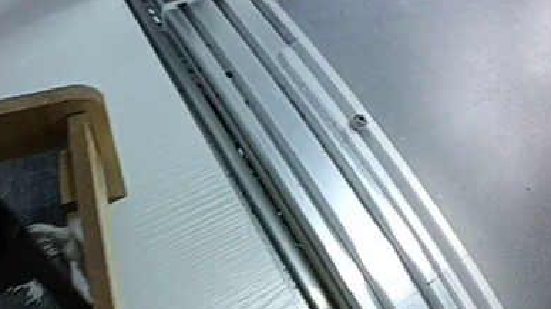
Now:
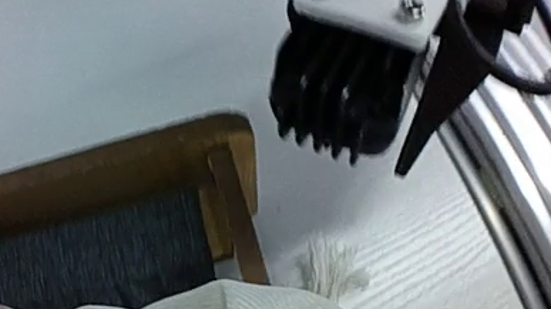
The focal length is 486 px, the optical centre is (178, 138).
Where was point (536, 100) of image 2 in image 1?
[340, 148]
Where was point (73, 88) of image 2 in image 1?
out of view
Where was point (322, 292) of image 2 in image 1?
out of view
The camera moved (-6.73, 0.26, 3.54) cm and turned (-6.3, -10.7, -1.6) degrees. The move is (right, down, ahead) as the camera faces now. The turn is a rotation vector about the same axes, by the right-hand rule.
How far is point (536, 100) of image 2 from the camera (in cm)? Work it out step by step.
Match in image 1: (340, 148)
Lens distortion: too large to triangulate
Depth by eye ≈ 26.3 cm
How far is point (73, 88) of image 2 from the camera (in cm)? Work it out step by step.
Match in image 1: out of view, so can't triangulate
Depth by eye ≈ 33.6 cm
